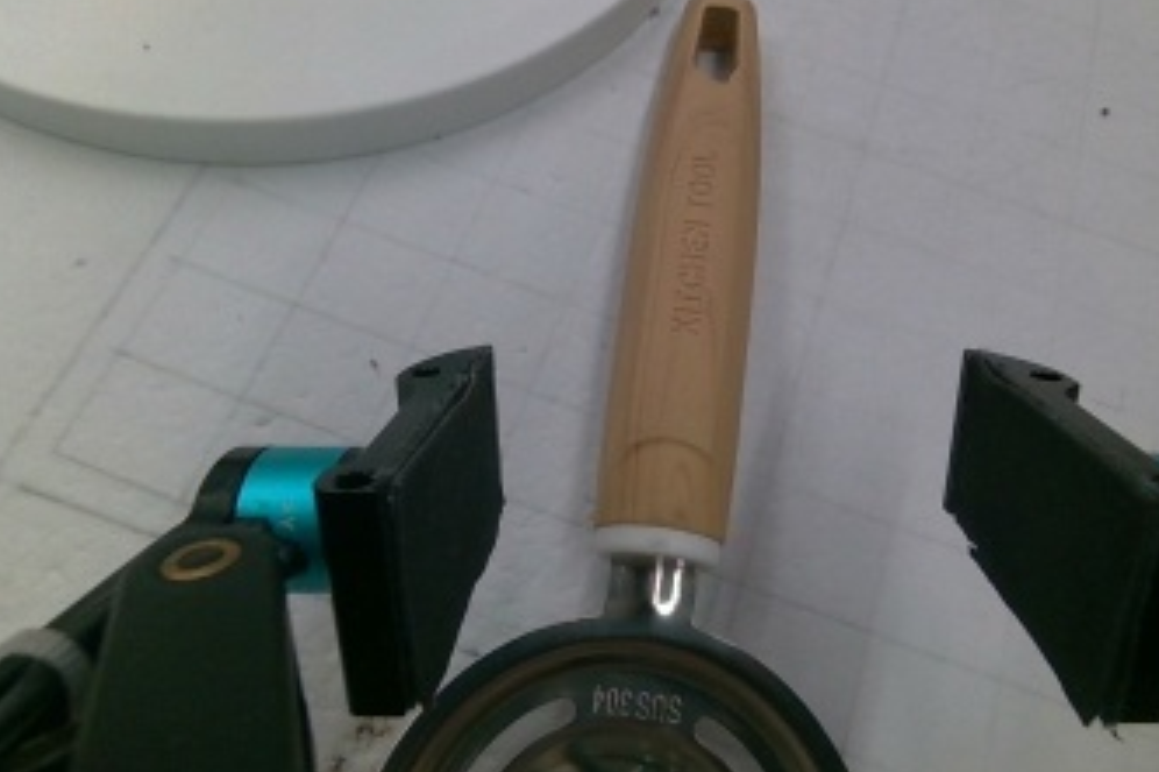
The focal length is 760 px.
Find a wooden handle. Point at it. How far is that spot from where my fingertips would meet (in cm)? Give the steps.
Where the fingertips would meet: pixel (717, 414), depth: about 11.4 cm
Wooden handle: pixel (672, 441), depth: about 12.0 cm
Ahead = object depth - fingertip depth = 12.0 - 11.4 = 0.6 cm
Right of the fingertips: about -0.7 cm
Down from the fingertips: about 0.5 cm
Straight-line distance = sqrt(ahead^2 + right^2 + down^2) = sqrt(0.6^2 + (-0.7)^2 + 0.5^2) = 1.0 cm
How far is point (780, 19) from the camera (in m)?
0.179
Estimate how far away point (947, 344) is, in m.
0.153
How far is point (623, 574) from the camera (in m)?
0.120
